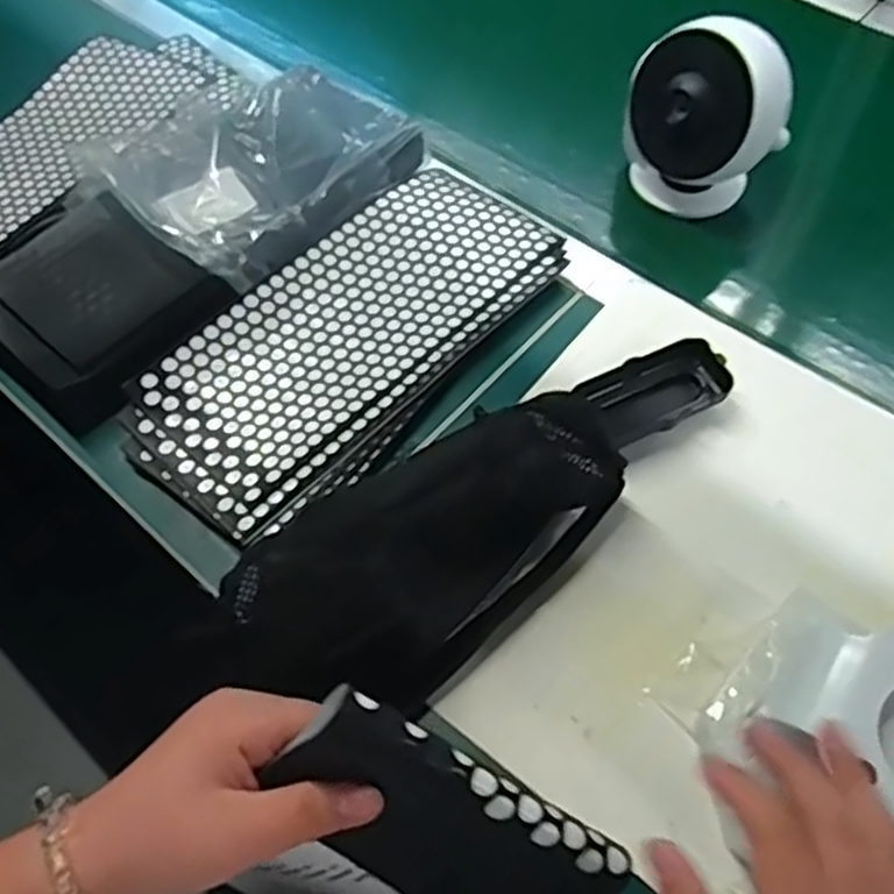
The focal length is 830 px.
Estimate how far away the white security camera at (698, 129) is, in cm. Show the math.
Edges: (707, 15), (707, 218)
Actual span ≈ 15.9 cm
Apparent span = 218 - 15 = 203 px
Depth = focal length * actual span / apparent span = 830 * 15.9 / 203 = 65.0 cm
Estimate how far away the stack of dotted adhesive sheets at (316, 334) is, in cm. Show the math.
Edges: (167, 491), (525, 215)
Actual span ≈ 33.0 cm
Apparent span = sqrt((525 - 167)^2 + (491 - 215)^2) = 452 px
Depth = focal length * actual span / apparent span = 830 * 33.0 / 452 = 60.6 cm
